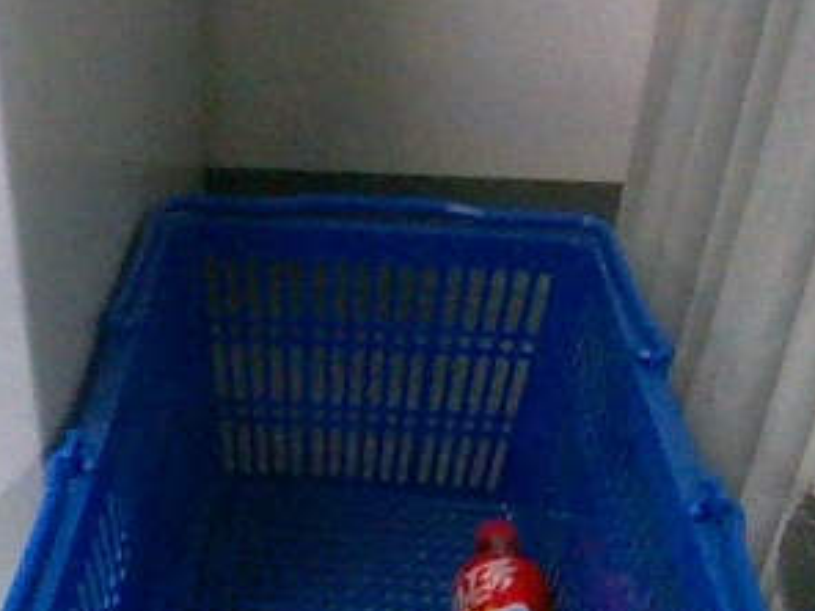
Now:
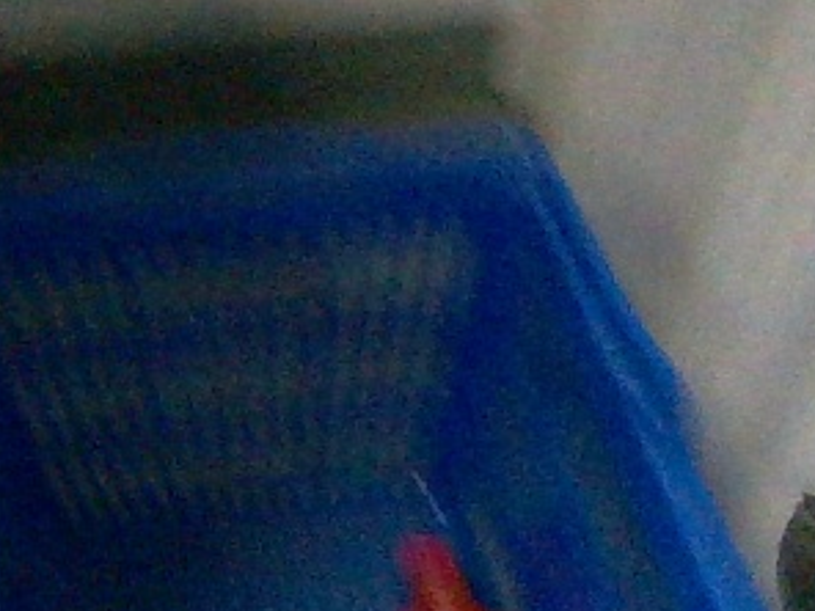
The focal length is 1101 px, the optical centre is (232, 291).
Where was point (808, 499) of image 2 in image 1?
on the gripper
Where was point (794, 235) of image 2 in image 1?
out of view
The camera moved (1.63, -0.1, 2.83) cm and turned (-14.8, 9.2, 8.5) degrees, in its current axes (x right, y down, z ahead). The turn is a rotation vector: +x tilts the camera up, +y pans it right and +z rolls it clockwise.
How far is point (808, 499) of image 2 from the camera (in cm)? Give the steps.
Match in image 1: it moves with the camera, so can't triangulate
Estimated depth ~ 9.8 cm
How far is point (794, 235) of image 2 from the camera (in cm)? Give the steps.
Match in image 1: out of view, so can't triangulate
Estimated depth ~ 47.8 cm
